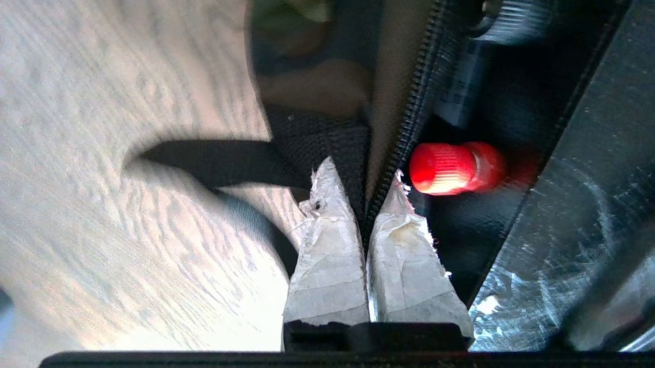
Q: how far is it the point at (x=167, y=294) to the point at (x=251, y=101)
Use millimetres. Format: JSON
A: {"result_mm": 302}
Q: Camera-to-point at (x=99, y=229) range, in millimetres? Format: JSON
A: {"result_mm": 388}
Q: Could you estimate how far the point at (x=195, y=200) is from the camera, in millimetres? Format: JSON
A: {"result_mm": 360}
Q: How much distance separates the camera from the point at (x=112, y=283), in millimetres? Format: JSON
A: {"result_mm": 434}
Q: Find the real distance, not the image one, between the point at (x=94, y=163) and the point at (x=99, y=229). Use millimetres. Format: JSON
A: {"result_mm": 92}
